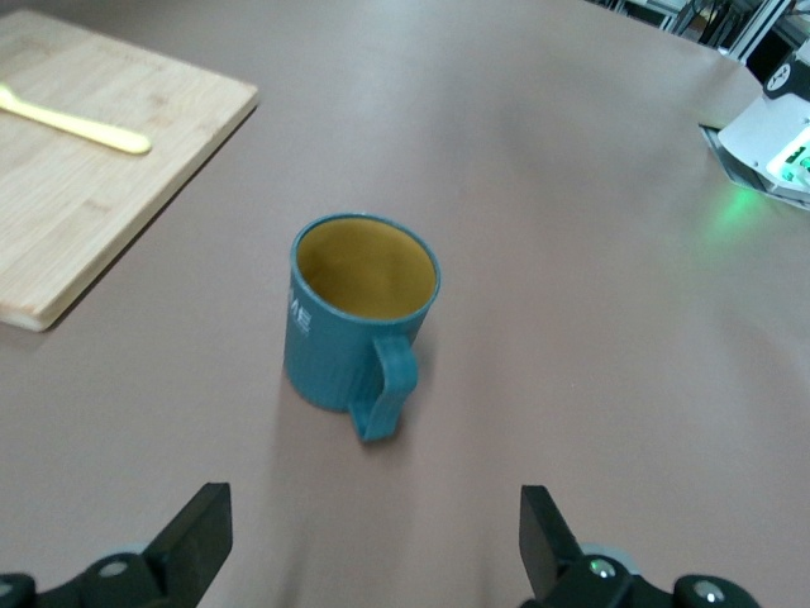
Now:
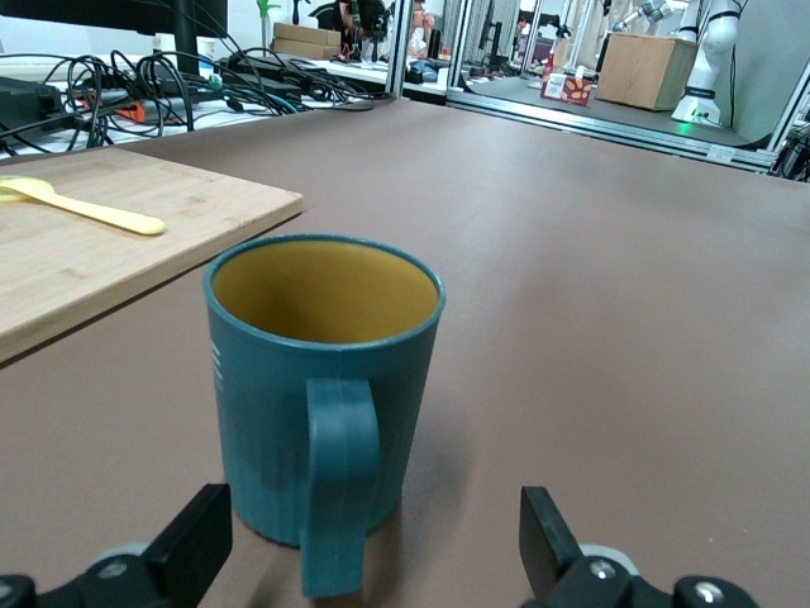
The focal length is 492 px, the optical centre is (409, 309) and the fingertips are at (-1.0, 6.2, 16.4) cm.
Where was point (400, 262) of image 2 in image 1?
[409, 240]
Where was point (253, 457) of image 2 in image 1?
[327, 369]
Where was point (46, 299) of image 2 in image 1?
[92, 236]
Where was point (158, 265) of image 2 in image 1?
[163, 189]
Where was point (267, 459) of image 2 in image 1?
[337, 371]
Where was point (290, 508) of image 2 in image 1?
[346, 392]
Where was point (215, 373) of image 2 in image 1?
[299, 324]
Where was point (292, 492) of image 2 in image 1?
[349, 385]
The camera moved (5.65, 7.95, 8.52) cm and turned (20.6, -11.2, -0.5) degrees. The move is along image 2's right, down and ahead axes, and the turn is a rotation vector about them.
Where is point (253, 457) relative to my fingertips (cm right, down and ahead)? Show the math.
In image 1: (327, 369)
Lens distortion: small
With the camera's turn undone = (327, 369) rotated by (-20.6, 11.2, 0.5) degrees = (420, 563)
Shift in x = 420 - 253 = 167 px
Pixels from centre = 420 - 409 = 11 px
Depth = (focal length · move right - pixels from centre · move ahead) / shift = (492 · 5.65 - 11 · 8.52) / 167 = (2779.8 - 93.72) / 167 = 2686.08 / 167 = 16.1 cm
Right of the camera = (x - centre x) · depth / focal length = (253 - 409) · 16.1 / 492 = -5.1 cm
Down from the camera = (y - centre y) · depth / focal length = (457 - 309) · 16.1 / 492 = 4.8 cm
Offset = (right, down, depth) - fingertips = (-5.1, 4.8, 16.1) - (-1.0, 6.2, 16.4) = (-4.1, -1.4, -0.3) cm
Between the fingers? maybe
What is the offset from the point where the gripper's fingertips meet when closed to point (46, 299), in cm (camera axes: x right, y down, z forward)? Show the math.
In image 1: (92, 236)
Lens distortion: small
With the camera's turn undone = (92, 236) rotated by (-20.6, 11.2, 0.5) degrees = (212, 412)
Shift in x = 212 - 46 = 166 px
Pixels from centre = 212 - 409 = -197 px
Depth = (focal length · move right - pixels from centre · move ahead) / shift = (492 · 5.65 - (-197) · 8.52) / 166 = (2779.8 - (-1678.44)) / 166 = 4458.24 / 166 = 26.9 cm
Right of the camera ≈ -20.1 cm
Down from the camera ≈ -0.5 cm
Offset = (right, down, depth) - fingertips = (-20.1, -0.5, 26.9) - (-1.0, 6.2, 16.4) = (-19.1, -6.7, 10.5) cm
Between the fingers? no
